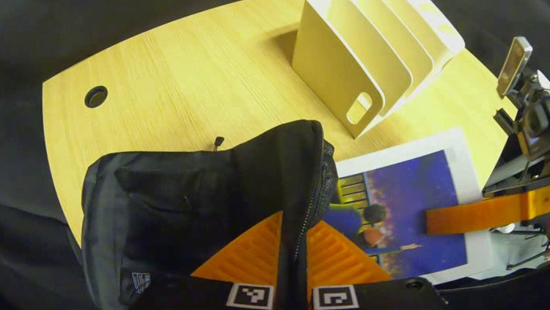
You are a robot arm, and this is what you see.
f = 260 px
Compared to point (175, 190), how much farther from the lens is point (202, 56)?
Options: 0.081 m | 0.177 m | 0.845 m | 0.387 m
0.177 m
Compared to point (156, 2), how much farther from the lens is point (258, 12)?
Options: 0.146 m | 0.093 m | 0.059 m
0.146 m
Compared to point (313, 14), how much farther from the lens is point (482, 181)?
Options: 0.069 m | 0.163 m | 0.045 m | 0.107 m
0.107 m
